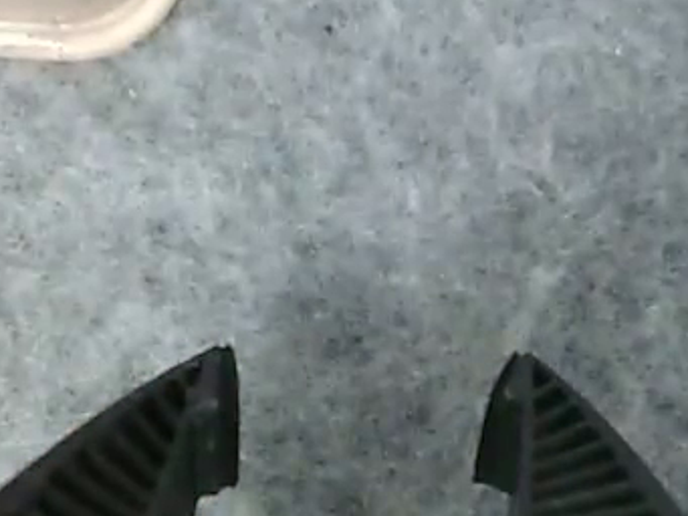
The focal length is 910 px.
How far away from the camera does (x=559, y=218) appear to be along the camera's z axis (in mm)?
143

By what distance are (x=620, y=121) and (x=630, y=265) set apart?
2.2 centimetres

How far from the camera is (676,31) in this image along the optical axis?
0.144m

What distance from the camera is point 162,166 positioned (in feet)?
0.469

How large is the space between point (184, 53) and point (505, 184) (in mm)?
54

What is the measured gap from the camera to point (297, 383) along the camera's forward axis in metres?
0.141

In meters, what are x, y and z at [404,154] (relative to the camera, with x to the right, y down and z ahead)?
(0.009, -0.016, 0.144)

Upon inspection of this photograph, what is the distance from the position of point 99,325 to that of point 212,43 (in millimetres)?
48

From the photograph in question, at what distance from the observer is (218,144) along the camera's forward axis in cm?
14.3

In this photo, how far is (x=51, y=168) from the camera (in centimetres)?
14.3

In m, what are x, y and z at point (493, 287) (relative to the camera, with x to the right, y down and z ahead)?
(0.023, 0.004, 0.142)

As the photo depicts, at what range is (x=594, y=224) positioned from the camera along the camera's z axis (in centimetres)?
14.3

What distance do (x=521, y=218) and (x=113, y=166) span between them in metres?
0.064

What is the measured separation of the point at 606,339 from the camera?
142 millimetres

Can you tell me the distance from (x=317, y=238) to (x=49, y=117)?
0.155 ft

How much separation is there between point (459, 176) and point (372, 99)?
0.060ft

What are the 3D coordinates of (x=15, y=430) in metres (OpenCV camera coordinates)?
(-0.051, 0.027, 0.141)

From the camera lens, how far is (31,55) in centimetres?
14.4
